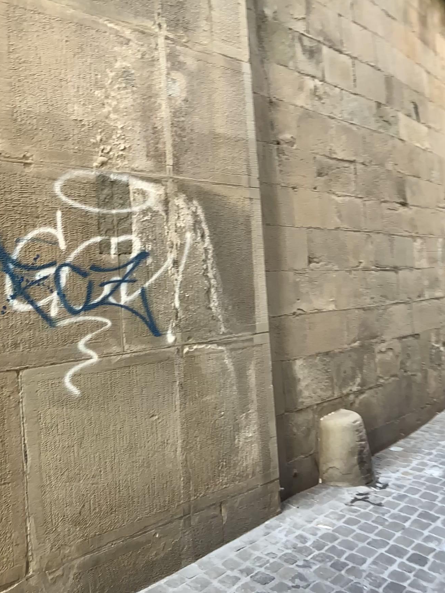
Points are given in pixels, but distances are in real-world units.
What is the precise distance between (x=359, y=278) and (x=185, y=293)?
1907 mm

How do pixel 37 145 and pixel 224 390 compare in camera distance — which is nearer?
pixel 37 145

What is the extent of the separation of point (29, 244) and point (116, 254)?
435mm

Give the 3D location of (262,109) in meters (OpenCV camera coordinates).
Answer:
(0.26, -1.24, 3.58)

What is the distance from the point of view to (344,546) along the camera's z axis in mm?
2976

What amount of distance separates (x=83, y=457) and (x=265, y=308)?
144 cm

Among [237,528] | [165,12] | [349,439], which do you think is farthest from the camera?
[349,439]

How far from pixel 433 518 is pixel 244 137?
252 cm

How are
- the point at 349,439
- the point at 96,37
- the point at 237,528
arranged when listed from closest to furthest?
the point at 96,37, the point at 237,528, the point at 349,439

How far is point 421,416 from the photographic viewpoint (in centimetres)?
499

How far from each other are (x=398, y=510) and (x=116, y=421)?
1852 mm

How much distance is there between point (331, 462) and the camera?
3770mm

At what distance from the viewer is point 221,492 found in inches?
122

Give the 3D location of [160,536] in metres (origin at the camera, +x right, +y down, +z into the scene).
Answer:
(-0.32, 1.23, 2.82)

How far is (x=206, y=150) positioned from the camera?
3.07m

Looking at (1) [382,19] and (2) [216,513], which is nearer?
(2) [216,513]

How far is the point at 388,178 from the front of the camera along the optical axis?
4774 millimetres

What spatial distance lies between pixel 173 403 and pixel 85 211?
42.8 inches

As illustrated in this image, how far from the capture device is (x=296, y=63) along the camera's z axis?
384 centimetres

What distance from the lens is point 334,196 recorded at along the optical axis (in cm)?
414

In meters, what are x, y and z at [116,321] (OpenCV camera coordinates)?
(-0.52, 0.12, 2.67)

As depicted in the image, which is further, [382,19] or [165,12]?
[382,19]

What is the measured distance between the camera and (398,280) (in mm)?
4791
